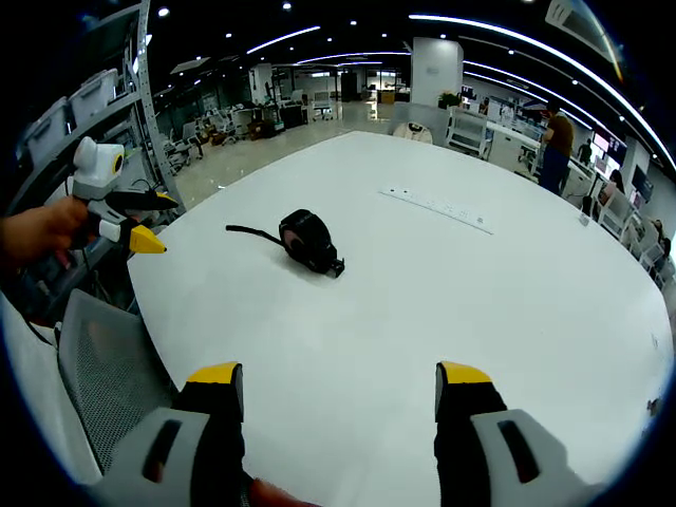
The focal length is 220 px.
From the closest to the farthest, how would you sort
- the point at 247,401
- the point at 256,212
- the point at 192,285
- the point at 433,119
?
the point at 247,401 < the point at 192,285 < the point at 256,212 < the point at 433,119

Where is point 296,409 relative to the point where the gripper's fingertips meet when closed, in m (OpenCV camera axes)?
(-0.055, 0.104, 0.080)

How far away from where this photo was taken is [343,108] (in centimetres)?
505.3

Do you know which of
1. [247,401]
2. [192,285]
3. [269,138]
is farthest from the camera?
[269,138]

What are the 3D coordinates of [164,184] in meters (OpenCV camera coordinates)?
(-0.841, -0.359, 0.762)

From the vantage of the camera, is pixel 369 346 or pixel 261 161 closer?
pixel 369 346

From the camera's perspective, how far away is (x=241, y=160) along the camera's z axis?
3050mm

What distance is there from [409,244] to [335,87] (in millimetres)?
6559

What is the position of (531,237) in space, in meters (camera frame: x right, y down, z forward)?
(0.469, -0.058, 0.405)

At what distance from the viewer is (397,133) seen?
143.5 centimetres

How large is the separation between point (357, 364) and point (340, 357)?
2.2cm

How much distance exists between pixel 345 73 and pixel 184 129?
4.496m

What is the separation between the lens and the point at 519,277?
1.056 ft

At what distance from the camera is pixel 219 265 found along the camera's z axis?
36.9 cm

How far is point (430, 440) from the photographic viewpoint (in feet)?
0.555

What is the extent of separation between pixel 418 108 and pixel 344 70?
5402 mm

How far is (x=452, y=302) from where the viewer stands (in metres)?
0.298

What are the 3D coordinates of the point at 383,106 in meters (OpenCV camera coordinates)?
(1.117, -4.164, 4.930)

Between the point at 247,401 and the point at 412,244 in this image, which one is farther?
the point at 412,244

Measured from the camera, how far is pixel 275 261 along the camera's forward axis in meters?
0.371

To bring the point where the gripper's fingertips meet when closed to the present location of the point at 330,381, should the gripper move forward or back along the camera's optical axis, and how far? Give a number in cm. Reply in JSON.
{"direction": "forward", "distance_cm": 10.4}

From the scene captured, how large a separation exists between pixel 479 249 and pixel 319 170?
500 mm

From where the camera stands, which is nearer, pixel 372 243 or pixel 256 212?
pixel 372 243

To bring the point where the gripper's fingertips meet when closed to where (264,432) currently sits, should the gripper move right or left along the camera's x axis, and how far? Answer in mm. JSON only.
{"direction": "left", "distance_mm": 90}

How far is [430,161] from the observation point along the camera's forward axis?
715 millimetres

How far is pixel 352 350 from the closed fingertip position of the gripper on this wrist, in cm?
14.2

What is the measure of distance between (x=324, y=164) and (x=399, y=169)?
24.2cm
